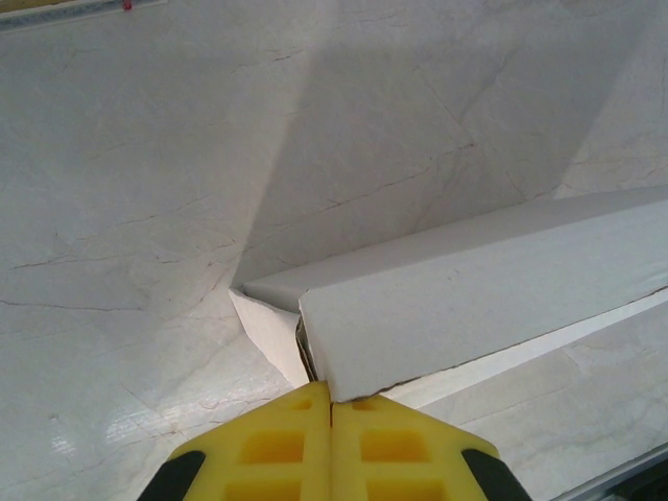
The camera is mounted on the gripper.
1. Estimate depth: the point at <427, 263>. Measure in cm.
10.5 centimeters
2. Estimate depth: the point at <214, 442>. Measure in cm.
6.6 centimeters
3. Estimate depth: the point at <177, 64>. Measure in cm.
19.0 centimeters
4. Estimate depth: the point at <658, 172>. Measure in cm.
32.1 centimeters
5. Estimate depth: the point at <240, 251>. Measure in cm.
21.1 centimeters
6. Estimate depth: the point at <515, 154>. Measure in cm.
26.8 centimeters
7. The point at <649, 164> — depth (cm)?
31.6 centimeters
